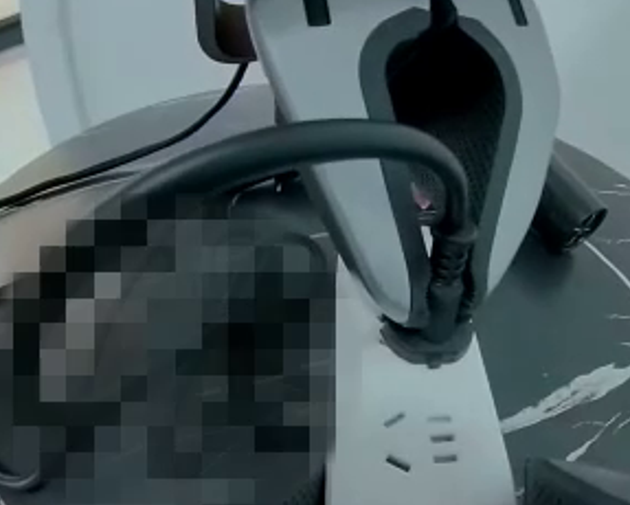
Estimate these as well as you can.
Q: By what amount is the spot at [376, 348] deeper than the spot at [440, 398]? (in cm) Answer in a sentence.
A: The spot at [376, 348] is farther by 2.5 cm.
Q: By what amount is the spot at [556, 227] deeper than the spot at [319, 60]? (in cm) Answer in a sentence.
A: The spot at [556, 227] is farther by 10.9 cm.
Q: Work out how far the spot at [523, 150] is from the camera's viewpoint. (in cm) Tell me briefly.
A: 9.2 cm.
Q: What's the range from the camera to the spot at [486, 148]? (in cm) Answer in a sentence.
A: It's 9.5 cm away.
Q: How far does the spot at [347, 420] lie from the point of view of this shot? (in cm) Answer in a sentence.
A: The spot at [347, 420] sits about 9.5 cm away.
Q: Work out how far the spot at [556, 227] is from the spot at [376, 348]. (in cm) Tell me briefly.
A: Around 17.4 cm.
